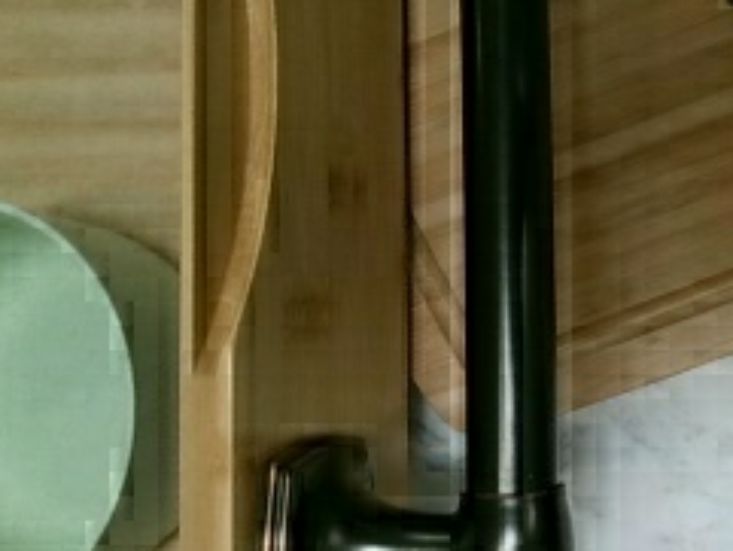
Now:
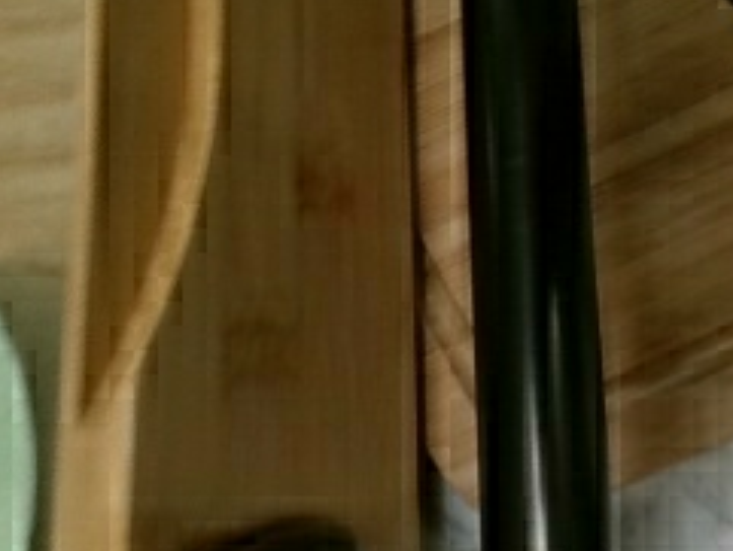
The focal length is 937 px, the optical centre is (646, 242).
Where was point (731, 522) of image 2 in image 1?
[644, 443]
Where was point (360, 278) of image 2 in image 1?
[369, 251]
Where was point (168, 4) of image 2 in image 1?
[243, 54]
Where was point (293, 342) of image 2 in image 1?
[326, 306]
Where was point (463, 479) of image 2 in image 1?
[441, 402]
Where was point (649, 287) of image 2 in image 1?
[593, 264]
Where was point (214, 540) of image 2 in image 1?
[282, 451]
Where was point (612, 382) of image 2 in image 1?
[564, 335]
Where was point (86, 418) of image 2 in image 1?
[198, 365]
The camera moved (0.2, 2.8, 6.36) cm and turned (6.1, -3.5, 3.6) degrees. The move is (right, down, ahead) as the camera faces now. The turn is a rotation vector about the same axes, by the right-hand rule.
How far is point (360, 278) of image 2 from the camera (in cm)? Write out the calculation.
Same point in image 1: (369, 251)
Lens distortion: small
Without the rotation = (369, 251) rotated by (-6.1, 3.5, -3.6) degrees = (433, 366)
Parallax in y = 366 − 278 = 88 px
Pixels from centre = 366 − 242 = 124 px
Depth = (focal length × move down − pixels from centre × move ahead) ÷ parallax = (937 × 2.8 − 124 × 6.36) ÷ 88 = (2623.6 − 788.64) ÷ 88 = 1834.96 ÷ 88 = 20.9 cm
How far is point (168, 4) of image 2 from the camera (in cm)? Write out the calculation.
Same point in image 1: (243, 54)
Lens distortion: small
Without the rotation = (243, 54) rotated by (-6.1, 3.5, -3.6) degrees = (307, 182)
Parallax in y = 182 − 4 = 178 px
Pixels from centre = 182 − 242 = -60 px
Depth = (focal length × move down − pixels from centre × move ahead) ÷ parallax = (937 × 2.8 − (-60) × 6.36) ÷ 178 = (2623.6 − (-381.6)) ÷ 178 = 3005.2 ÷ 178 = 16.9 cm
